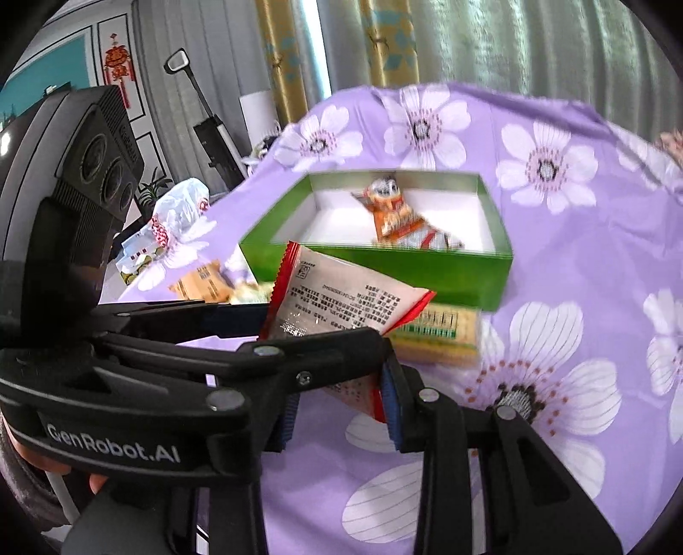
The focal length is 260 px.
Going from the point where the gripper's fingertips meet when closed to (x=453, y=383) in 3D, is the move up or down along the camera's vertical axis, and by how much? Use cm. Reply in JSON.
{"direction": "down", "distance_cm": 4.6}

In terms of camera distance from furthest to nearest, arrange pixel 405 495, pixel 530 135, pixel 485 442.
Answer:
1. pixel 530 135
2. pixel 405 495
3. pixel 485 442

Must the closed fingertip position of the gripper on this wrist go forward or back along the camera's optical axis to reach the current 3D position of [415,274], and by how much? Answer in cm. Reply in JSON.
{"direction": "forward", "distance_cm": 9.5}

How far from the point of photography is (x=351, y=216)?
0.406 metres

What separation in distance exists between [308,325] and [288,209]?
0.265 meters

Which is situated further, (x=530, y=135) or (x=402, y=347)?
(x=530, y=135)

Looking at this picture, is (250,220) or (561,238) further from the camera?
(250,220)

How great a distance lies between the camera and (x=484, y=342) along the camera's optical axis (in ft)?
0.675

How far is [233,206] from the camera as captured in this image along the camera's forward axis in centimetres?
51.0

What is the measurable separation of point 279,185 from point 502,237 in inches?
18.55

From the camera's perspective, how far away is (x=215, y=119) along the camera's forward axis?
1.079 metres

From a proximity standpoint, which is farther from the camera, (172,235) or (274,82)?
(274,82)

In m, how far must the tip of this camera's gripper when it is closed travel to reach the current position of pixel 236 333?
0.060

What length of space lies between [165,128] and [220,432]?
98.42 inches

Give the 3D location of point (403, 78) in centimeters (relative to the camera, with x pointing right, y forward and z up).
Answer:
(23.5, 78.4, 78.2)

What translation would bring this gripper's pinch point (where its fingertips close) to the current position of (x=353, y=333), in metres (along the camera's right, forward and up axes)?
(0.002, -0.041, 0.018)

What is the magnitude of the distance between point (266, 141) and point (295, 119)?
1.553 feet

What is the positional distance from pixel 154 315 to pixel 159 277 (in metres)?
0.342

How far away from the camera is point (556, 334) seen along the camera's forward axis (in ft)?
0.615

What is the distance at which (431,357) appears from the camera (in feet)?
0.651

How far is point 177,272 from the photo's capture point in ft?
1.196

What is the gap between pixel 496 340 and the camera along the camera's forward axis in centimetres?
20.4

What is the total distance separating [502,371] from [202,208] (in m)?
0.910

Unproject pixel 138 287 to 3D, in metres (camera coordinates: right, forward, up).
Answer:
(-0.356, 0.353, -0.014)

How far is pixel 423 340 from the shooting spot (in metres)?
0.203

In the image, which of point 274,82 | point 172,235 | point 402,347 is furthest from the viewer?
point 274,82

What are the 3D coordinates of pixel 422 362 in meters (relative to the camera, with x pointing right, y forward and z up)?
(0.066, 0.203, -0.069)
